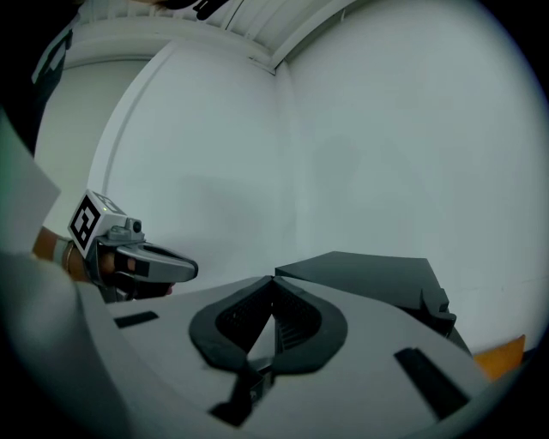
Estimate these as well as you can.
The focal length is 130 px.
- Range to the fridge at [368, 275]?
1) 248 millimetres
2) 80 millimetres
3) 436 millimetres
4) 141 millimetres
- 1)
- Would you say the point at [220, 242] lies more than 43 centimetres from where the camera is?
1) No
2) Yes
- 2)
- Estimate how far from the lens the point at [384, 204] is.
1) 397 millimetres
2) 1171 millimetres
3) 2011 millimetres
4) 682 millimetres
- 1)
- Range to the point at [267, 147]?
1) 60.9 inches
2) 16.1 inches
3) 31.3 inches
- 3)
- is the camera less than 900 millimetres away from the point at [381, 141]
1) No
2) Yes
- 2)
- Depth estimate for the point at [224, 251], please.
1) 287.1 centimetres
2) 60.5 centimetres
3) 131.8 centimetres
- 2)
